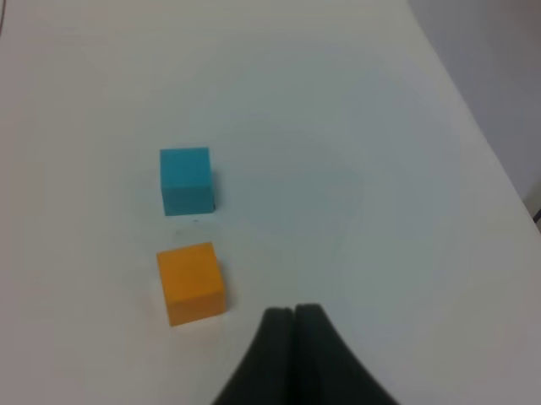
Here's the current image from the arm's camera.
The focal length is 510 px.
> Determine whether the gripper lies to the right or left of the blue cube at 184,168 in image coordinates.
Right
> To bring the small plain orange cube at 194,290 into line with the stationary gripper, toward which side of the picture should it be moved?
Right
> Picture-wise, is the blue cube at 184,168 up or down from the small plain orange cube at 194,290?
Up
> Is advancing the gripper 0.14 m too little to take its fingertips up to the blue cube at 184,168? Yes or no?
Yes
